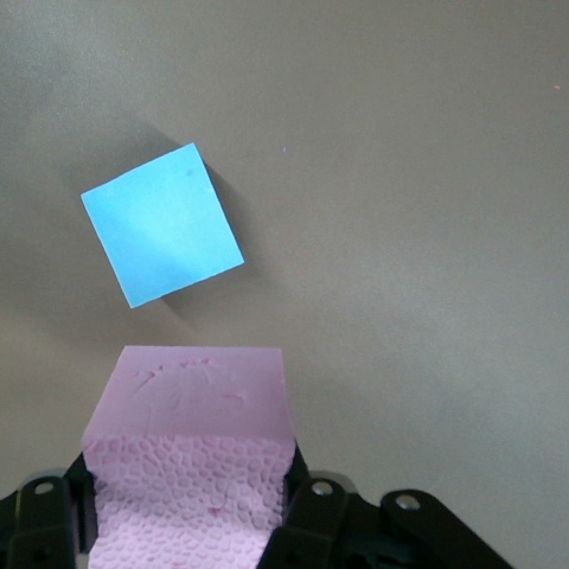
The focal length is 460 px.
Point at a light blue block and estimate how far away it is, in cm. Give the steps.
Location: (160, 241)
Edges: (136, 167), (187, 285)
Size in pixels = √((187 − 136)² + (285 − 167)²) = 129 px
Actual size ≈ 6.1 cm
Depth = focal length × actual size ÷ size in pixels = 460 × 6.1 ÷ 129 = 21.8 cm
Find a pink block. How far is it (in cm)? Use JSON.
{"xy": [185, 464], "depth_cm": 12.5}
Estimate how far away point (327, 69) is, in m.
0.260
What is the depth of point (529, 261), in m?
0.278
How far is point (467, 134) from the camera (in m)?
0.266
